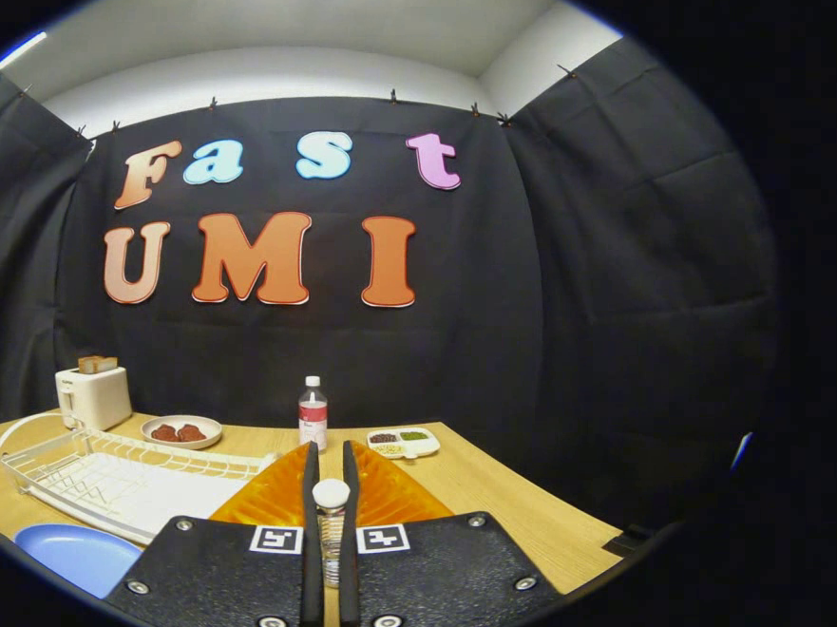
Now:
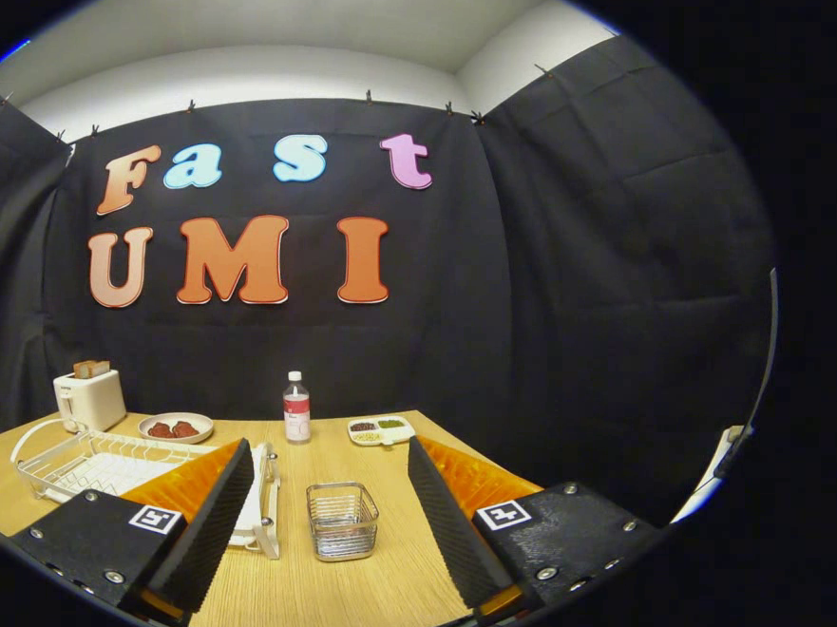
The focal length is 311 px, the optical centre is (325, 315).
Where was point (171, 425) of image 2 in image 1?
[177, 428]
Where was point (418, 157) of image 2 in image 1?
[445, 157]
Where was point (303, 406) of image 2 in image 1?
[320, 414]
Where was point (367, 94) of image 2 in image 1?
[391, 94]
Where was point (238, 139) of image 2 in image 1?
[261, 135]
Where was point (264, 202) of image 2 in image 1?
[286, 199]
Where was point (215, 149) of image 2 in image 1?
[236, 145]
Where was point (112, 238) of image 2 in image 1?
[129, 233]
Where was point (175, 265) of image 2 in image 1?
[191, 261]
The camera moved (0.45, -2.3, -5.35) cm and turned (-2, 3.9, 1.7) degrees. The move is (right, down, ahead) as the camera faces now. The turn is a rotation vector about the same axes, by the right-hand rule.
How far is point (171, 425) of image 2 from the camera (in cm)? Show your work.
Match in image 1: (177, 428)
Lens distortion: too large to triangulate
Depth: about 71.8 cm
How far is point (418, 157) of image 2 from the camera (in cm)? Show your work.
Match in image 1: (445, 157)
Lens distortion: too large to triangulate
Depth: about 93.3 cm
